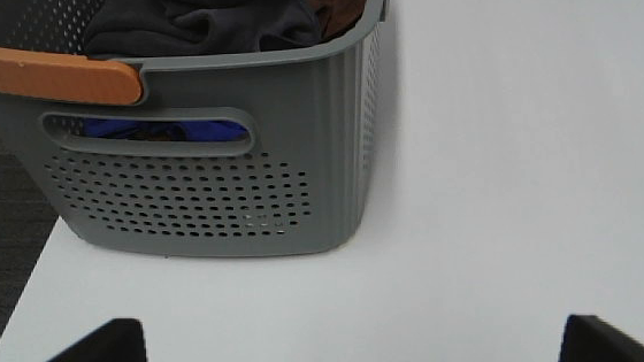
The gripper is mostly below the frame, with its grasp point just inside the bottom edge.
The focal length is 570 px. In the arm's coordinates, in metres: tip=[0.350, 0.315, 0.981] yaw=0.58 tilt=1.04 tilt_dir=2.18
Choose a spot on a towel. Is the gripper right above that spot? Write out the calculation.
Towel: at (193, 9)
Spot straight below the gripper: below the picture
Error right in the picture ≈ -0.123 m
Error up in the picture ≈ 0.334 m
Picture right, in the arm's axes = (cos(yaw), sin(yaw)) = (cos(0.58), sin(0.58)) = (0.836, 0.548)
Picture up, in the arm's axes = (-sin(yaw), cos(yaw)) = (-0.548, 0.836)
Move = error right × picture right + error up × picture up = -0.123 × (0.836, 0.548) + 0.334 × (-0.548, 0.836) = (-0.286, 0.212) m
New position = tip + move = (0.350, 0.315) + (-0.286, 0.212) = (0.064, 0.527) m
Distance to move = √((-0.286)² + 0.212²) = 0.356 m
Lined up (within 0.02 m)? 0.356 ≥ 0.02, so no
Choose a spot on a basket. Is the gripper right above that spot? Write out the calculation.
Basket: at (217, 192)
Spot straight below the gripper: below the picture
Error right in the picture ≈ -0.091 m
Error up in the picture ≈ 0.188 m
Picture right, in the arm's axes = (cos(yaw), sin(yaw)) = (cos(0.58), sin(0.58)) = (0.836, 0.548)
Picture up, in the arm's axes = (-sin(yaw), cos(yaw)) = (-0.548, 0.836)
Move = error right × picture right + error up × picture up = -0.091 × (0.836, 0.548) + 0.188 × (-0.548, 0.836) = (-0.179, 0.107) m
New position = tip + move = (0.350, 0.315) + (-0.179, 0.107) = (0.171, 0.422) m
Distance to move = √((-0.179)² + 0.107²) = 0.209 m
Lined up (within 0.02 m)? 0.209 ≥ 0.02, so no
